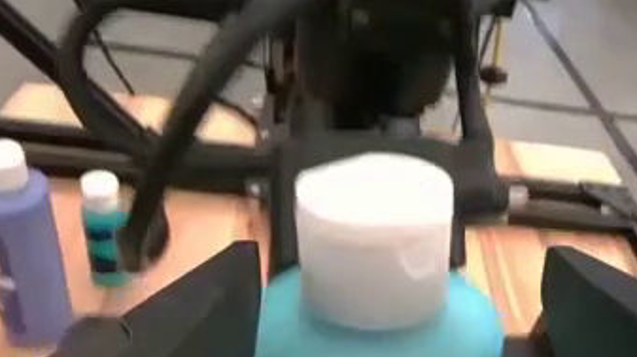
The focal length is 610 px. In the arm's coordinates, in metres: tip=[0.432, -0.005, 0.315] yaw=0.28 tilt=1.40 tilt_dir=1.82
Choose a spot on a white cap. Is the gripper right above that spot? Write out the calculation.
White cap: at (373, 235)
Where the gripper would land: (413, 311)
Gap right in the image ≈ -0.008 m
Gap up in the image ≈ 0.003 m
Image right, in the arm's axes = (cos(yaw), sin(yaw)) = (cos(0.28), sin(0.28)) = (0.961, 0.276)
Image up, in the arm's axes = (-sin(yaw), cos(yaw)) = (-0.276, 0.961)
Move = gap right × image right + gap up × image up = -0.008 × (0.961, 0.276) + 0.003 × (-0.276, 0.961) = (-0.009, 0.001) m
Goal = tip + move = (0.432, -0.005) + (-0.009, 0.001) = (0.423, -0.004) m
Length of the move = √((-0.009)² + 0.001²) = 0.009 m
Lined up (within 0.02 m)? 0.009 < 0.02, so yes
